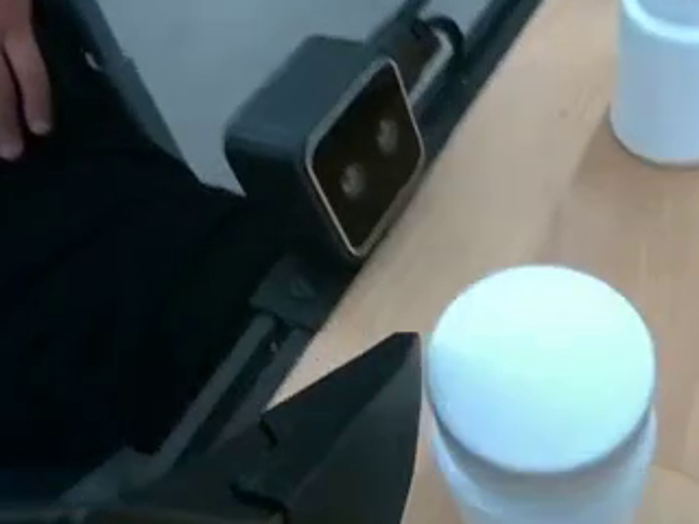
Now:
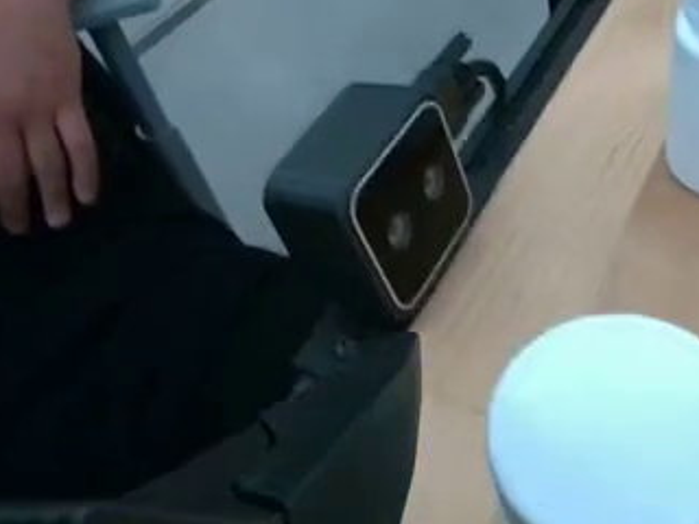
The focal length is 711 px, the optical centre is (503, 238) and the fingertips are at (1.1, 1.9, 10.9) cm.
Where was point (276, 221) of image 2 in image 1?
[235, 167]
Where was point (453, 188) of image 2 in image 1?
[406, 141]
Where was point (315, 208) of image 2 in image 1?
[273, 157]
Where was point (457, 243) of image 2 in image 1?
[408, 193]
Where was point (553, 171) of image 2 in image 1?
[503, 127]
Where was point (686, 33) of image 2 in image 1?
[632, 5]
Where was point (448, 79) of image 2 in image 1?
[405, 35]
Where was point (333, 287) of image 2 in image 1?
[289, 232]
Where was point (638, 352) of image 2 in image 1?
[561, 305]
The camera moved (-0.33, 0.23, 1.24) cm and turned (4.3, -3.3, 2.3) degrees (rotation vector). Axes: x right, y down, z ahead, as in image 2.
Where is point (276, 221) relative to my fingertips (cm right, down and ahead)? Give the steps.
Same point in image 1: (235, 167)
Lens distortion: small
Without the rotation = (235, 167) rotated by (-4.3, 3.3, -2.3) degrees = (280, 231)
Disparity in y = 231 - 221 = 10 px
Pixels from centre = 231 - 238 = -7 px
Depth = (focal length * move down - pixels from centre * move ahead) / disparity = (711 * 0.23 - (-7) * 1.24) / 10 = (163.53 - (-8.68)) / 10 = 172.21 / 10 = 17.2 cm
Right of the camera = (x - centre x) * depth / focal length = (276 - 503) * 17.2 / 711 = -5.5 cm
Down from the camera = (y - centre y) * depth / focal length = (221 - 238) * 17.2 / 711 = -0.4 cm
From the fingertips = (right, down, depth) - fingertips = (-5.5, -0.4, 17.2) - (1.1, 1.9, 10.9) = (-6.6, -2.3, 6.3) cm
Between the fingers? no
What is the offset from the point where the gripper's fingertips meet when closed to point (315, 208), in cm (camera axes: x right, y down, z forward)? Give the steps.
Same point in image 1: (273, 157)
Lens distortion: small
Without the rotation = (273, 157) rotated by (-4.3, 3.3, -2.3) degrees = (317, 220)
Disparity in y = 220 - 208 = 12 px
Pixels from centre = 220 - 238 = -18 px
Depth = (focal length * move down - pixels from centre * move ahead) / disparity = (711 * 0.23 - (-18) * 1.24) / 12 = (163.53 - (-22.32)) / 12 = 185.85 / 12 = 15.5 cm
Right of the camera = (x - centre x) * depth / focal length = (315 - 503) * 15.5 / 711 = -4.1 cm
Down from the camera = (y - centre y) * depth / focal length = (208 - 238) * 15.5 / 711 = -0.7 cm
From the fingertips = (right, down, depth) - fingertips = (-4.1, -0.7, 15.5) - (1.1, 1.9, 10.9) = (-5.2, -2.6, 4.6) cm
Between the fingers? no
